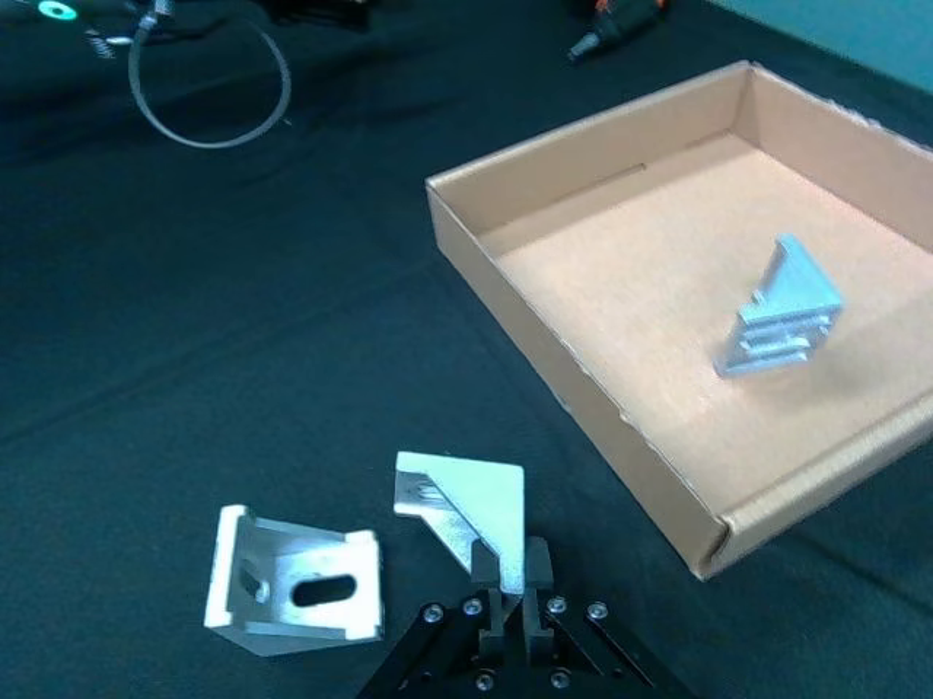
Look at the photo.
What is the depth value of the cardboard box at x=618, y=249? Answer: Somewhere near 290 mm.
